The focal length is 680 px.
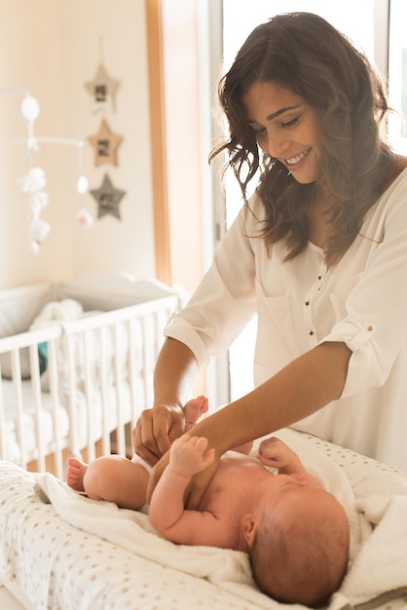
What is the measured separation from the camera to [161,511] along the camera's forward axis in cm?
96

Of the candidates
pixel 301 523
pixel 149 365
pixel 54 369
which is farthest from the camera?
pixel 149 365

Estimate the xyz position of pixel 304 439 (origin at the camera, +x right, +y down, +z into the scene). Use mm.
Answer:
(194, 259, 1300)

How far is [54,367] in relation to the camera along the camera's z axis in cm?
240

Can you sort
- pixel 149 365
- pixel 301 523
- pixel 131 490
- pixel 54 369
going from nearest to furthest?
pixel 301 523 < pixel 131 490 < pixel 54 369 < pixel 149 365

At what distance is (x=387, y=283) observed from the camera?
1128 millimetres

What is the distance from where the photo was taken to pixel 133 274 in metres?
3.25

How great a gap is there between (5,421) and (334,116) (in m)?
1.70

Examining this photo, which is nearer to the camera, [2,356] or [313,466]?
[313,466]

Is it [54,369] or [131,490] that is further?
[54,369]

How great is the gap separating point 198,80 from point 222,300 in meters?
1.88

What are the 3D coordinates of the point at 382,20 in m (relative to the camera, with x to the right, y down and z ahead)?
(0.66, -1.04, 2.48)

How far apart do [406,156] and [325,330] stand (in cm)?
37

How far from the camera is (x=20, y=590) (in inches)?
38.8

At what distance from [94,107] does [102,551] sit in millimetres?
2691

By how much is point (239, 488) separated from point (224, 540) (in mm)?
84

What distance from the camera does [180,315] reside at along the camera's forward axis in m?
1.49

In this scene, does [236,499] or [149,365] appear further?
[149,365]

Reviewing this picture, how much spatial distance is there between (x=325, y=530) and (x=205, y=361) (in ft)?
2.06

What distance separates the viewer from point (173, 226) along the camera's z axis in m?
3.05

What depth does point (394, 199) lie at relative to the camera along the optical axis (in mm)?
1203

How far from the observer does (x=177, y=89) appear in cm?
299

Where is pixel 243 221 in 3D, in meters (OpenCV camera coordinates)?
(0.09, -0.19, 1.51)
